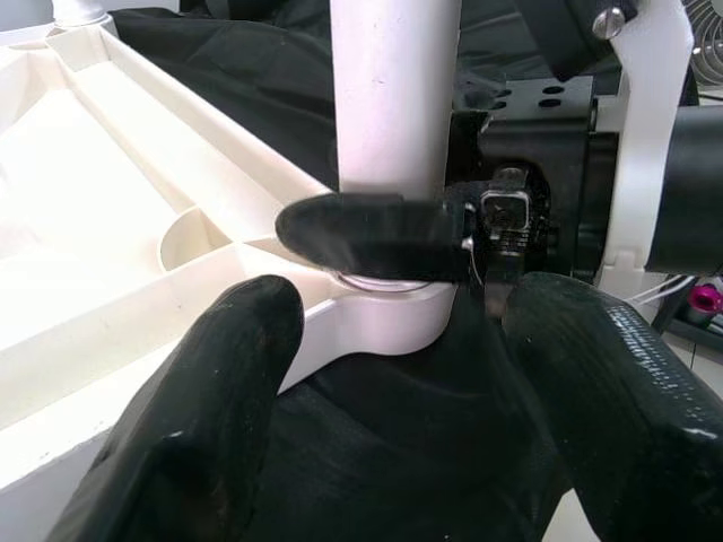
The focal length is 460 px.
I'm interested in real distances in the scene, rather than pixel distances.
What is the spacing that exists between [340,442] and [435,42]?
0.393ft

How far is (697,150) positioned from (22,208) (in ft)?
0.90

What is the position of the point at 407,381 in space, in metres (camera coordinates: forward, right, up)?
(0.163, 0.014, -0.041)

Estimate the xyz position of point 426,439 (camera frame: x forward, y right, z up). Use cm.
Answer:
(14.8, 1.9, -5.6)

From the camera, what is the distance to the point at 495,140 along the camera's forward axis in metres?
0.12

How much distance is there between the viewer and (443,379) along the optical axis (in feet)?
0.53

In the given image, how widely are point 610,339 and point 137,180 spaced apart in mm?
241

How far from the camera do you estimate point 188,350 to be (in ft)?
0.22

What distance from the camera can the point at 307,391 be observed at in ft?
0.53

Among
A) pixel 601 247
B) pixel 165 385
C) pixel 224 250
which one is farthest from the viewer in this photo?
pixel 224 250

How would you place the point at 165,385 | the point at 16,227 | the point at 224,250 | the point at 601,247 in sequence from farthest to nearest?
1. the point at 16,227
2. the point at 224,250
3. the point at 601,247
4. the point at 165,385

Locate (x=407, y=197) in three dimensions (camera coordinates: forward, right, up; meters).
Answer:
(0.128, 0.011, 0.019)

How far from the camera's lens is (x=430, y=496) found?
136mm

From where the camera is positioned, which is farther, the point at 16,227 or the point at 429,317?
the point at 16,227

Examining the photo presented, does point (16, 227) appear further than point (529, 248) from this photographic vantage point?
Yes

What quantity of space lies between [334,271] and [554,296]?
7.2 cm

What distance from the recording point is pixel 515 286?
10.1 centimetres

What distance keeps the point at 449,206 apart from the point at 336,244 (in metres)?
0.03

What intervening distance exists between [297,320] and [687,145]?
3.69 inches

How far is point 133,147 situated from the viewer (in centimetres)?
24.6

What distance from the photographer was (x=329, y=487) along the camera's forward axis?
5.43 inches

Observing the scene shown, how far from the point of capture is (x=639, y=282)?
0.12m
